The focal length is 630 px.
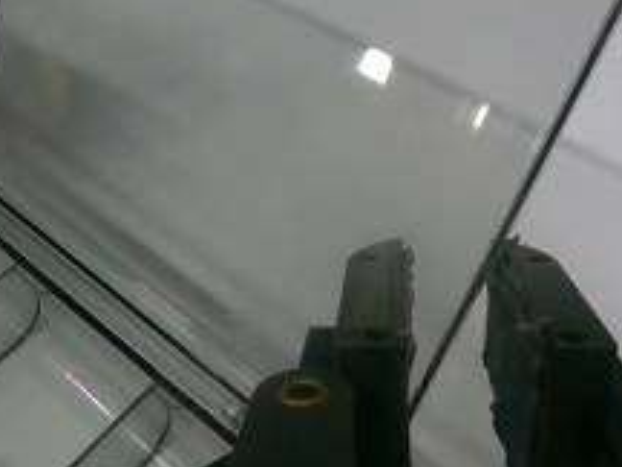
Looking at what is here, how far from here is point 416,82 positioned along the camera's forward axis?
0.241 meters

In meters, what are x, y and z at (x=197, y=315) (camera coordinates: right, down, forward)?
(-0.034, 0.025, 0.194)

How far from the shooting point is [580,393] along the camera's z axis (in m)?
0.072

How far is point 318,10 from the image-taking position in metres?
0.276

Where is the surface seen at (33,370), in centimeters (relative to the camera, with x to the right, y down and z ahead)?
(-8.0, 4.0, 19.0)

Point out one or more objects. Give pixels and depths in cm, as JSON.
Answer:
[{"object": "lid", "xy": [251, 139], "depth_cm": 23.6}]

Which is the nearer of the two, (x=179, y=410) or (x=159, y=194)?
(x=179, y=410)

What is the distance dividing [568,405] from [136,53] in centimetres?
24.6

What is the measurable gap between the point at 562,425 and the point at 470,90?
181mm

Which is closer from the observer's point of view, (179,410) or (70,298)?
(179,410)

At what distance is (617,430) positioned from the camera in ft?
0.216

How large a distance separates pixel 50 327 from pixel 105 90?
0.107 metres

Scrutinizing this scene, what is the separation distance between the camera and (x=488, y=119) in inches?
8.85

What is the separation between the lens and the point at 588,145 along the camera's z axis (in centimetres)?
21.4

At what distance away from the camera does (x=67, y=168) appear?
240mm

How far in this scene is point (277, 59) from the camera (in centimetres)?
26.1

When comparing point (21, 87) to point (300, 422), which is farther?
point (21, 87)

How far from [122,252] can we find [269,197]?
0.051 meters
